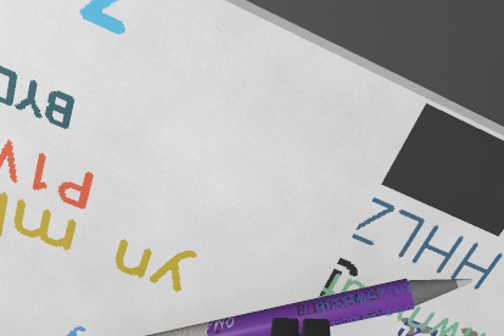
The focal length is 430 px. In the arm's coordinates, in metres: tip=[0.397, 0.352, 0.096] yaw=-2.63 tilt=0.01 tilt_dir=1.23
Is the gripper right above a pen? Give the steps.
Pen: pixel (261, 322)
Going straight down, the gripper lands at: (302, 294)
Gap right in the picture ≈ -0.012 m
Gap up in the picture ≈ -0.005 m
Picture right, in the arm's axes = (cos(yaw), sin(yaw)) = (cos(-2.63), sin(-2.63)) = (-0.872, -0.490)
Picture up, in the arm's axes = (-sin(yaw), cos(yaw)) = (0.490, -0.872)
Move = gap right × picture right + gap up × picture up = -0.012 × (-0.872, -0.490) + (-0.005) × (0.490, -0.872) = (0.008, 0.010) m
New position = tip + move = (0.397, 0.352) + (0.008, 0.010) = (0.405, 0.362) m
Length of the move = √(0.008² + 0.010²) = 0.013 m
Lined up (within 0.02 m)? 0.013 < 0.02, so yes
